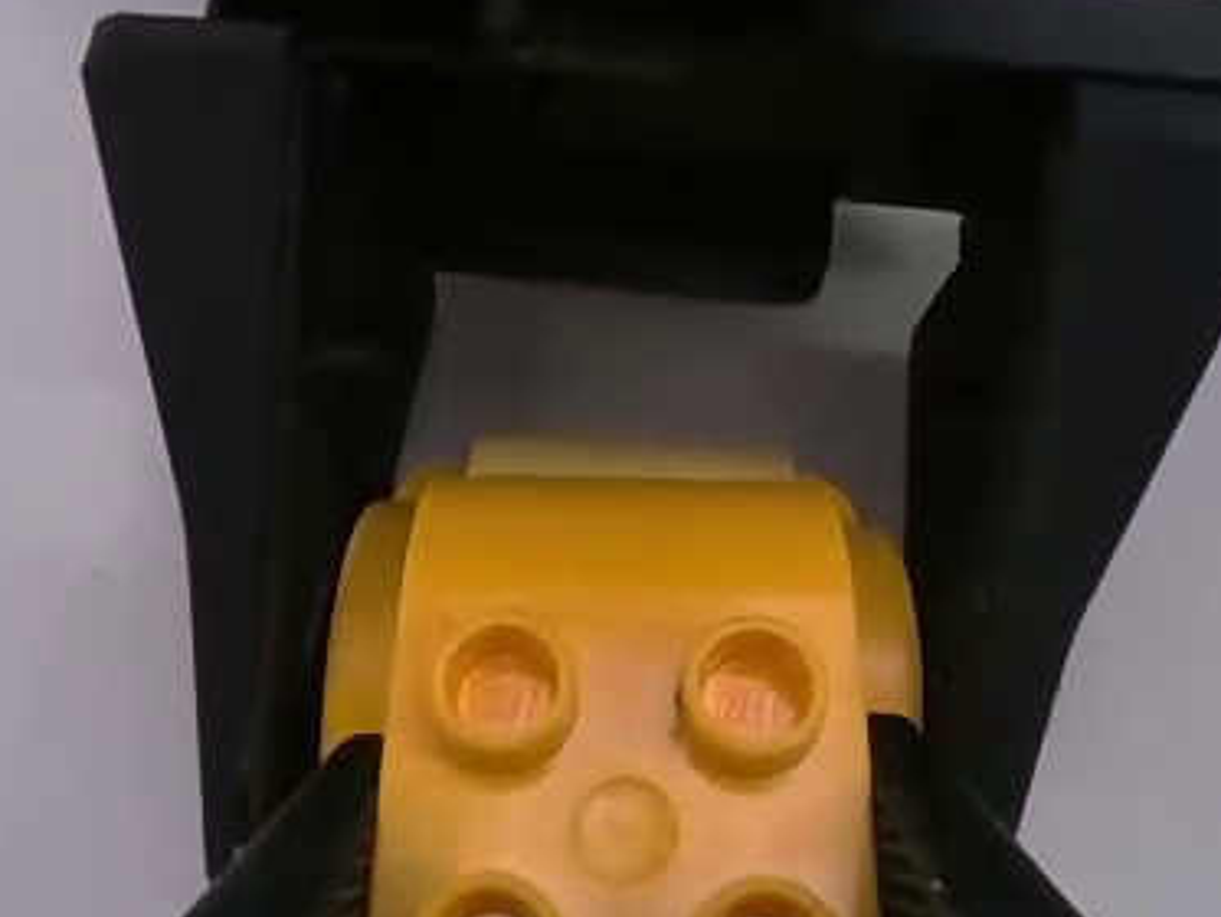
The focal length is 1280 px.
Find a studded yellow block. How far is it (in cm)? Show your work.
Pixel: (623, 676)
Endpoints: (384, 786), (869, 786)
Size in pixels = 869 - 384 = 485 px
Real size ≈ 3.2 cm
Distance from the camera = focal length × real size / size in pixels = 1280 × 3.2 / 485 = 8.4 cm
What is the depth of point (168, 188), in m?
0.109
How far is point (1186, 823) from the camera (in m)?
0.140
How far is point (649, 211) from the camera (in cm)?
15.6
